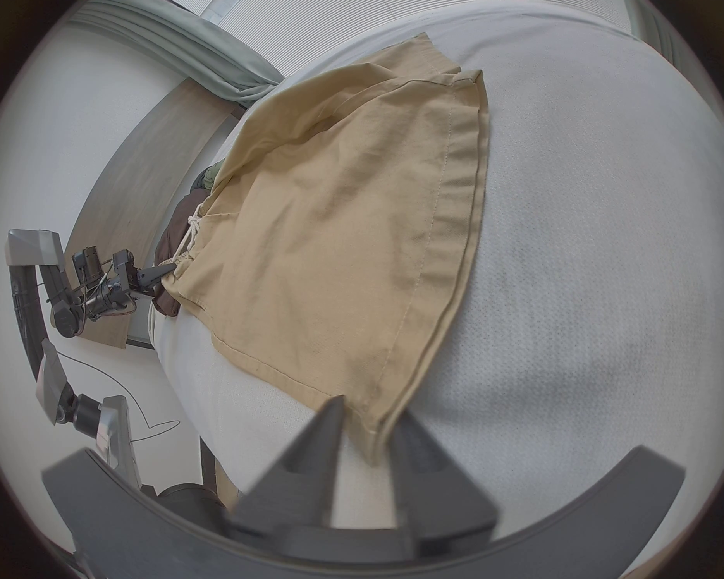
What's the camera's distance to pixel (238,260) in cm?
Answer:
Approx. 17 cm
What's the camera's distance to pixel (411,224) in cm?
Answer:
Approx. 10 cm
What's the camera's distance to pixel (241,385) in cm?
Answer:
Approx. 14 cm
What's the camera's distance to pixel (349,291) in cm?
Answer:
Approx. 11 cm
